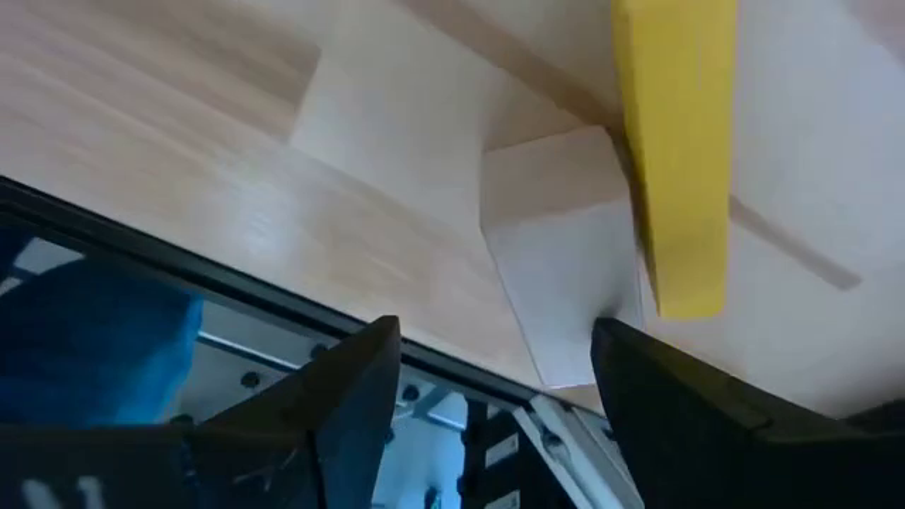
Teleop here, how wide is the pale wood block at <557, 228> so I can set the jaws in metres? 0.026 m
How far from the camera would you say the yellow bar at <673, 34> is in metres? 0.060 m
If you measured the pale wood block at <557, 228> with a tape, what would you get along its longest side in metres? 0.046 m
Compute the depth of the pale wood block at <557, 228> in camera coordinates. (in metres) 0.083 m
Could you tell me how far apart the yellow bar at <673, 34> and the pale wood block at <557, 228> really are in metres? 0.035 m
